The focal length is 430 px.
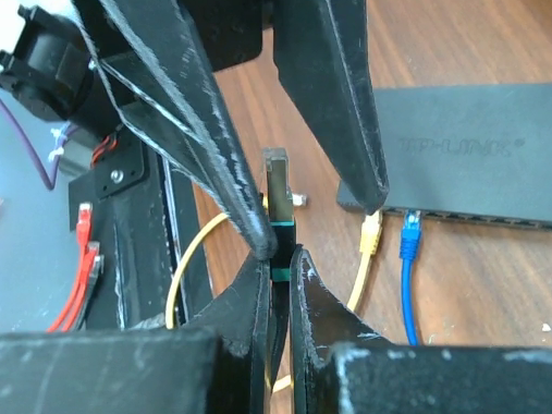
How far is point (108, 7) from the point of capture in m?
0.099

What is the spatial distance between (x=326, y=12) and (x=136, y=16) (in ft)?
0.163

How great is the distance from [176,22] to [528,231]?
27.5 cm

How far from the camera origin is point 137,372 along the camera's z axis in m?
0.032

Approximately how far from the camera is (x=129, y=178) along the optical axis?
46.7 cm

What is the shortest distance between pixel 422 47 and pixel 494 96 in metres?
0.094

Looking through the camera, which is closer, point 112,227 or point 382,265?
point 382,265

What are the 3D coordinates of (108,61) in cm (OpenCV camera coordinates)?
(-5.3, -4.6, 13.5)

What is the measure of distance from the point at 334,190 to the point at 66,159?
0.355 meters

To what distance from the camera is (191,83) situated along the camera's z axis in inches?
4.16

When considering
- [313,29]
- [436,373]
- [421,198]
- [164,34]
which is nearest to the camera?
[436,373]

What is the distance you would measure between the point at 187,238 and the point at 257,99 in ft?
0.507

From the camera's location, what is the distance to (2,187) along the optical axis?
57.6 centimetres

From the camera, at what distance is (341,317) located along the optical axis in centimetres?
8.6

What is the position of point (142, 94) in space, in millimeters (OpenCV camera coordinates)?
(-40, -34, 129)

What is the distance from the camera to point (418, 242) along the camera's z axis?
0.306 meters

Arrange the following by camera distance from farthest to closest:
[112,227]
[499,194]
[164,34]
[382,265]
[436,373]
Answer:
[112,227]
[382,265]
[499,194]
[164,34]
[436,373]

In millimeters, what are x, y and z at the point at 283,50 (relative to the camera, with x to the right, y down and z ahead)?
(3, -56, 152)

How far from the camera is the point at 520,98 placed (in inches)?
11.44

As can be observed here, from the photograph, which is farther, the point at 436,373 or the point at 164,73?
the point at 164,73

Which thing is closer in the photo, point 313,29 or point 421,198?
point 313,29

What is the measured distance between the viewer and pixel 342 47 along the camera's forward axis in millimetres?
117

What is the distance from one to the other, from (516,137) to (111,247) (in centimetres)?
38.5
